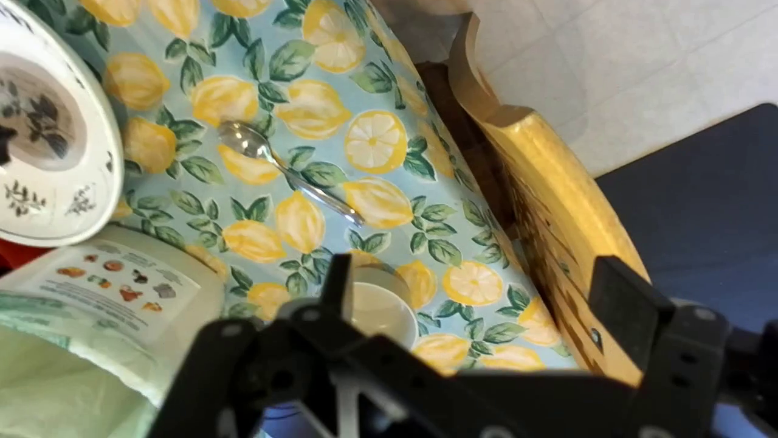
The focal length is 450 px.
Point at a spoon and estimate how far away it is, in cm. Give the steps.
Location: (302, 185)
Edges: (220, 123), (362, 216)
Apparent size = sqrt((362 - 220)^2 + (216 - 123)^2) = 170 px
True size ≈ 20.6 cm
Distance from the camera = focal length * true size / apparent size = 450 * 20.6 / 170 = 54.5 cm
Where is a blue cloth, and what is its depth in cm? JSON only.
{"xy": [242, 200], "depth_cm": 59.3}
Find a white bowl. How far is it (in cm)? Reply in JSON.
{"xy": [99, 139], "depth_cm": 57.6}
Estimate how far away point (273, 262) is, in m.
0.64
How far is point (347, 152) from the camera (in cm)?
53.4
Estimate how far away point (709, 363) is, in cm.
9.0
